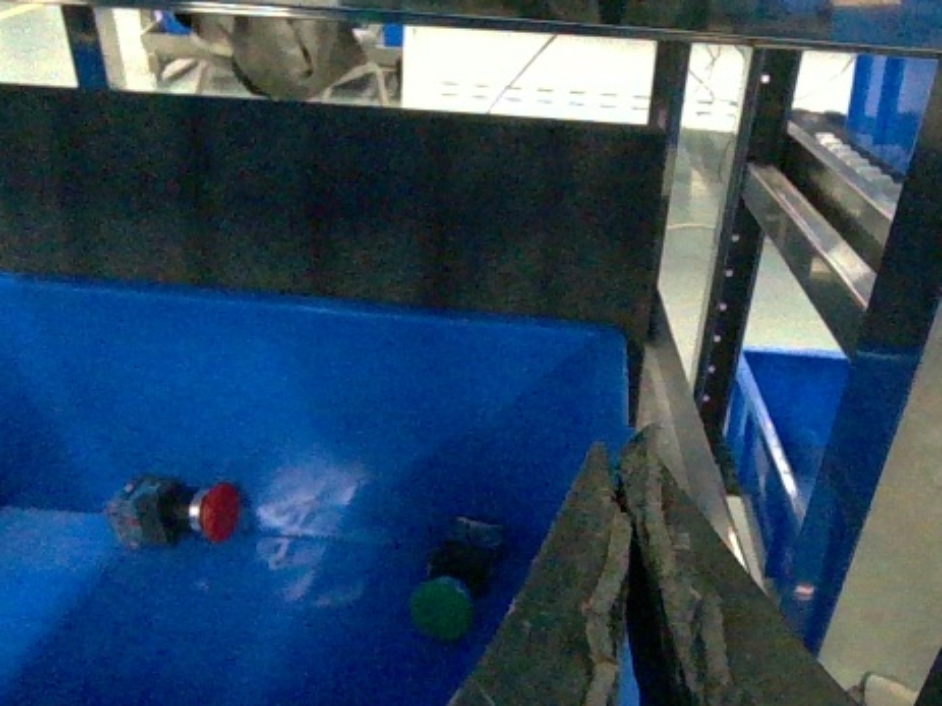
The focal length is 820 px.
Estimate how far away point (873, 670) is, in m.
0.285
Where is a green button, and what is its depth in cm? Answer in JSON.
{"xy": [442, 611], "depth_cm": 45.5}
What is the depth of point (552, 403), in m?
0.489
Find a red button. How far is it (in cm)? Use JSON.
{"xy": [216, 507], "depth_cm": 50.6}
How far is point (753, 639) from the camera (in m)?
0.069
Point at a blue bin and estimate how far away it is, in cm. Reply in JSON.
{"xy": [365, 426], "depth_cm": 50.5}
